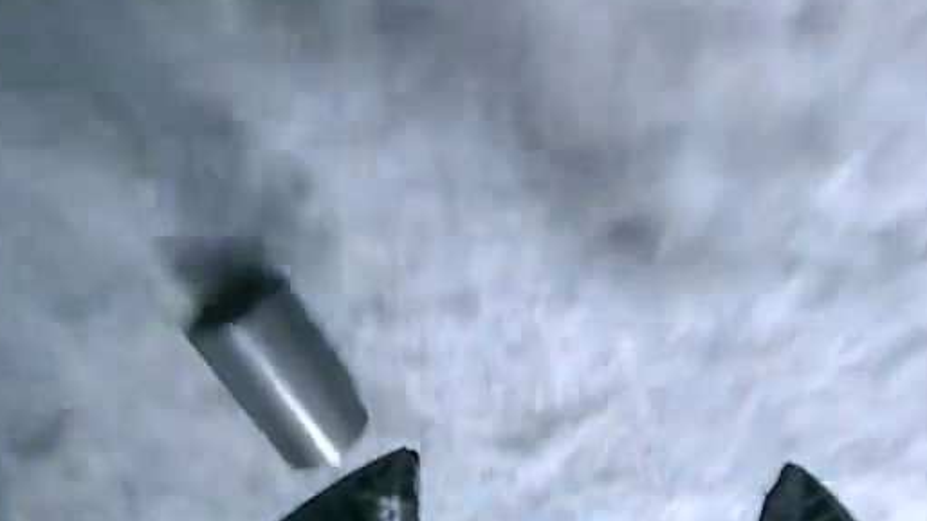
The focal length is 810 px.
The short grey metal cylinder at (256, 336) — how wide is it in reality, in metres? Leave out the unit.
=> 0.019
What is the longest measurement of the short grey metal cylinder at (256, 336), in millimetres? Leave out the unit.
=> 38
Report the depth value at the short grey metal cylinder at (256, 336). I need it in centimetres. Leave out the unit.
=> 14.1
